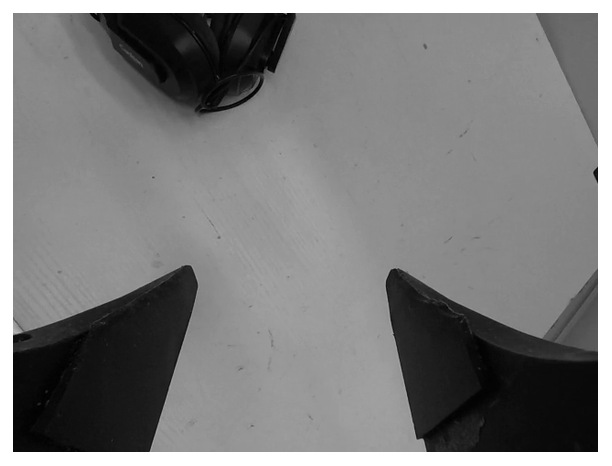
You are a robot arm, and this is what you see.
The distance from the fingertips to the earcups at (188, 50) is 19.4 cm.
